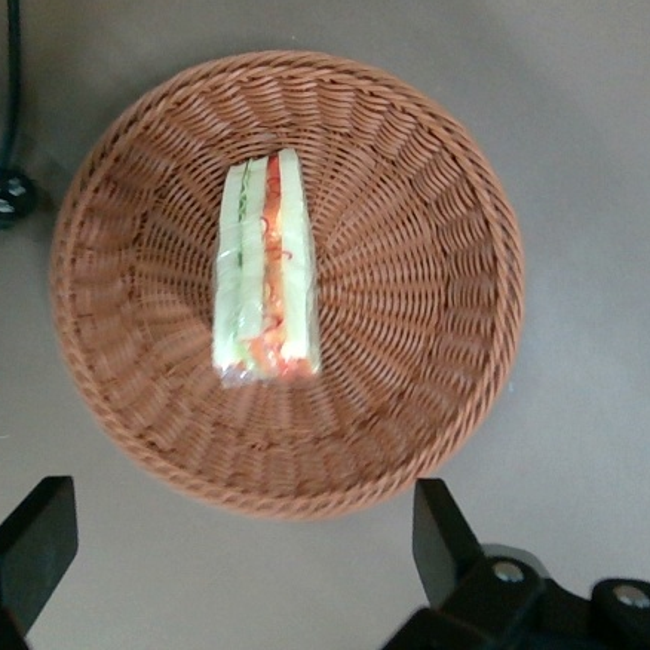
The round reddish-brown wicker basket is approximately 0.29m in width.
From the lens, the round reddish-brown wicker basket is about 0.39m away.
